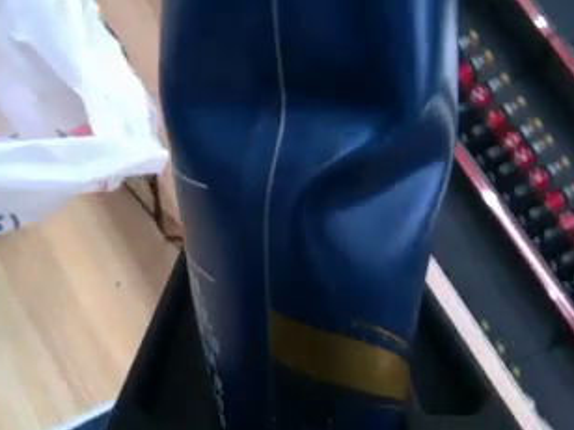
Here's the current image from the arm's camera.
Is the spot at (53,200) nearer than 10 centimeters to the camera or not? Reply YES or NO.
=> NO
Is the spot at (507,339) nearer than 250 centimeters to the camera or not? Reply YES or NO.
=> YES
Is the spot at (543,196) nearer than 400 centimeters to the camera or not? Reply YES or NO.
=> YES
